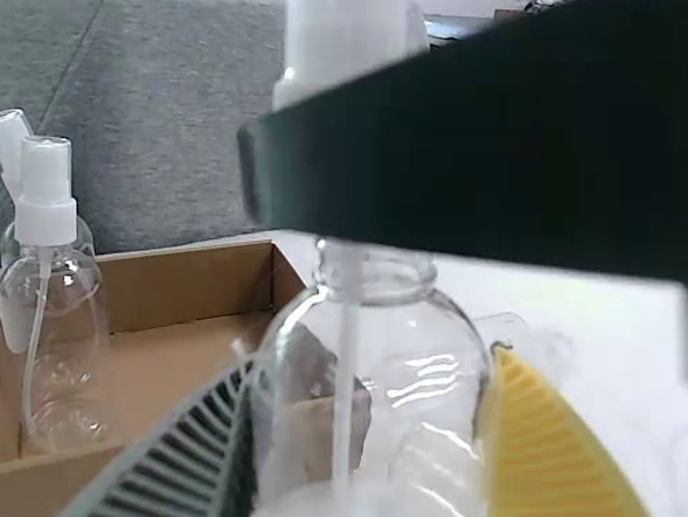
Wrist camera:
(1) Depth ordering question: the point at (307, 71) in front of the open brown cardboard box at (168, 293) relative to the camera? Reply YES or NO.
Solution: YES
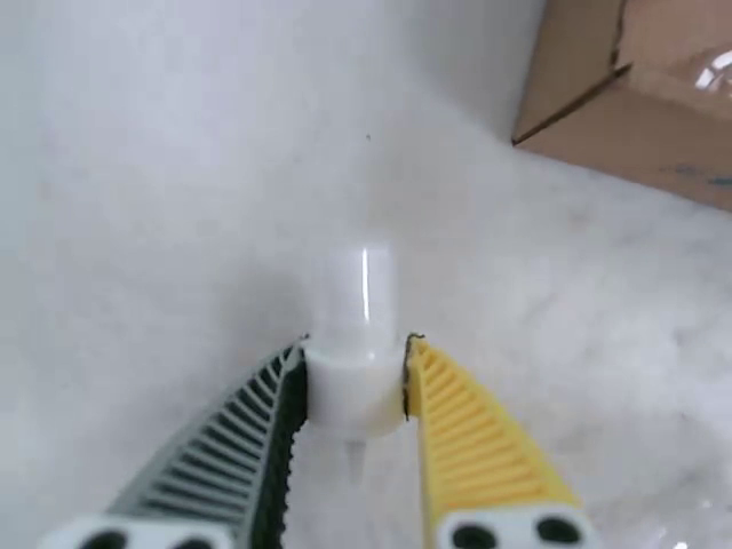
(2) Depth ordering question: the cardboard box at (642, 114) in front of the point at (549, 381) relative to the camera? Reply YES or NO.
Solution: YES
